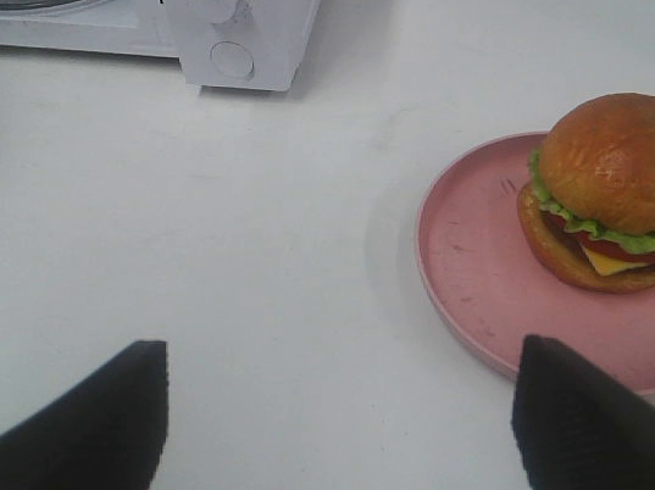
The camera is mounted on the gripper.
(1) Is it a move to the right to line the TCP up with the pink plate at pixel (x=501, y=273)?
Solution: yep
(2) What is the distance between the camera and the pink plate at pixel (x=501, y=273)?
Solution: about 0.416 m
(3) Left/right offset of the burger at pixel (x=627, y=191) with respect to the end effector?
Solution: right 0.163 m
(4) Is the burger at pixel (x=627, y=191) beyond where the jaws end up after a 0.5 m advance along their pointing direction?
Solution: nope
